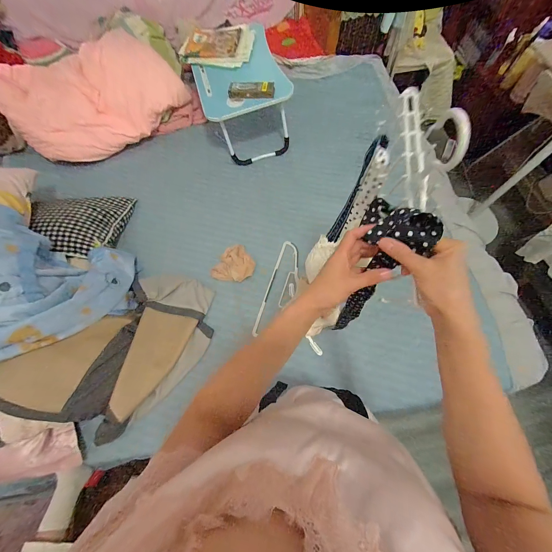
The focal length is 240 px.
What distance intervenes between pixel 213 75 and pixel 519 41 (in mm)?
1671

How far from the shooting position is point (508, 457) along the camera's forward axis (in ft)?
0.869

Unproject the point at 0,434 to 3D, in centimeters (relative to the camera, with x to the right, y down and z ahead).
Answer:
(-74.3, 42.8, 65.7)

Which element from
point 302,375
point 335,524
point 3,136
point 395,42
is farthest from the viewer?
point 395,42

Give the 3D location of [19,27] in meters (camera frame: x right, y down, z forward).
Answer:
(-1.560, -1.514, 1.483)

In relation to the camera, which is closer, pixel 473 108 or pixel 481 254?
pixel 481 254

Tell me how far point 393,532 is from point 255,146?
4.931 ft

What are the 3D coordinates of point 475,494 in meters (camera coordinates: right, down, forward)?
(0.225, 0.247, 0.276)

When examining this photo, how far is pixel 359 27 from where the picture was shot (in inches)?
55.13

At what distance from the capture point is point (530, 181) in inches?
56.53

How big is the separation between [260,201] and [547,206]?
5.260ft

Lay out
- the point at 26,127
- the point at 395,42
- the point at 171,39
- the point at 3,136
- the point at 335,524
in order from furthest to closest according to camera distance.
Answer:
the point at 171,39 → the point at 395,42 → the point at 3,136 → the point at 26,127 → the point at 335,524

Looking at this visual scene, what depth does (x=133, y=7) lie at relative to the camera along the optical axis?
1.472 m

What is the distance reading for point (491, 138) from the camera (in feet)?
5.007

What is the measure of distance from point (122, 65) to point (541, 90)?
78.49 inches

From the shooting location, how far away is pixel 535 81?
1.145 meters

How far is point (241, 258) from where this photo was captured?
3.227 ft

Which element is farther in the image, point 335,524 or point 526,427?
point 526,427

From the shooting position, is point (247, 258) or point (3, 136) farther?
point (3, 136)

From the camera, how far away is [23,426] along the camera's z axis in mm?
678

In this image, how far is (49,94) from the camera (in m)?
1.152

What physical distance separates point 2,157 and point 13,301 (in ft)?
4.022

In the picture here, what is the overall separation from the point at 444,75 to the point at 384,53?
413mm
